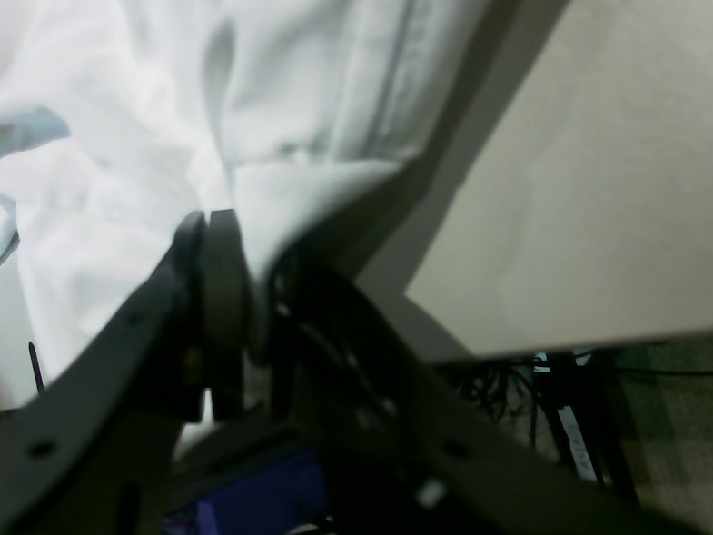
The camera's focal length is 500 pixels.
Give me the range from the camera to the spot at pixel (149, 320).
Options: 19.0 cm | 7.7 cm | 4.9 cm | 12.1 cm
7.7 cm
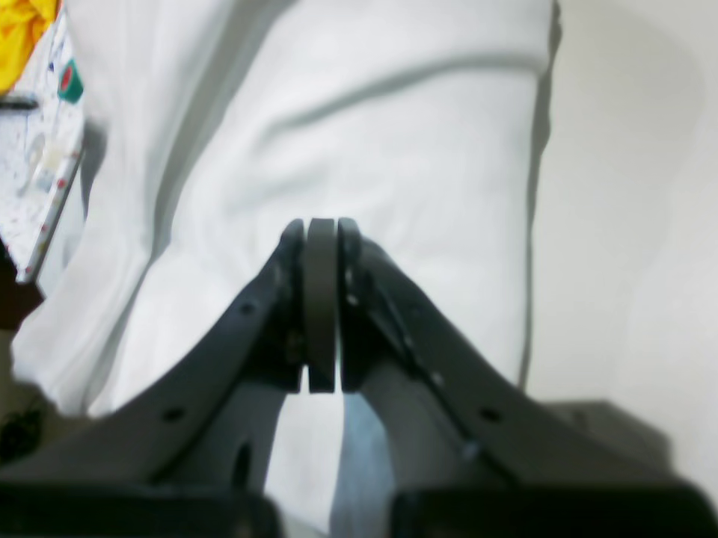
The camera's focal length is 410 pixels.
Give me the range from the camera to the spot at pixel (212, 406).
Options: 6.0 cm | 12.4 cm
6.0 cm
